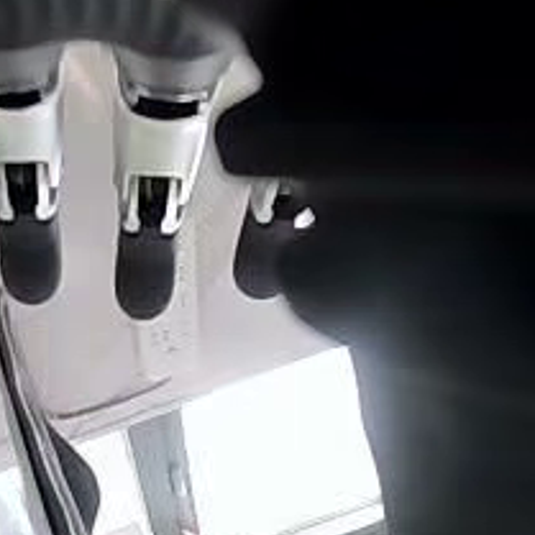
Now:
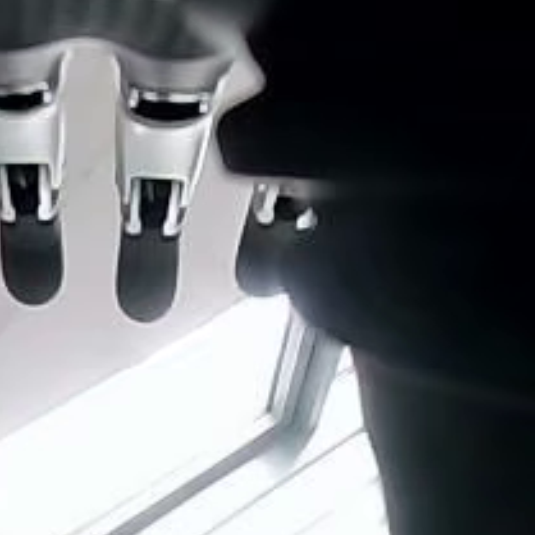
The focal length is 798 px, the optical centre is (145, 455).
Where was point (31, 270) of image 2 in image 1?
on the gripper
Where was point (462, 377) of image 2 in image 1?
on the gripper
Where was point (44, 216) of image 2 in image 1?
on the gripper
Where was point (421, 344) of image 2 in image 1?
on the gripper
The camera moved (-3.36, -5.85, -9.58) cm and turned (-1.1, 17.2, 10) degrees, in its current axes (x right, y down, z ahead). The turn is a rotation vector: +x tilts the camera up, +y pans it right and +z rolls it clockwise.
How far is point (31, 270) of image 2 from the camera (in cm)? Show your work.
Match in image 1: it moves with the camera, so can't triangulate
Estimated depth ~ 16.0 cm
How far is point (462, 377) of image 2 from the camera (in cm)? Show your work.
Match in image 1: it moves with the camera, so can't triangulate
Estimated depth ~ 6.4 cm
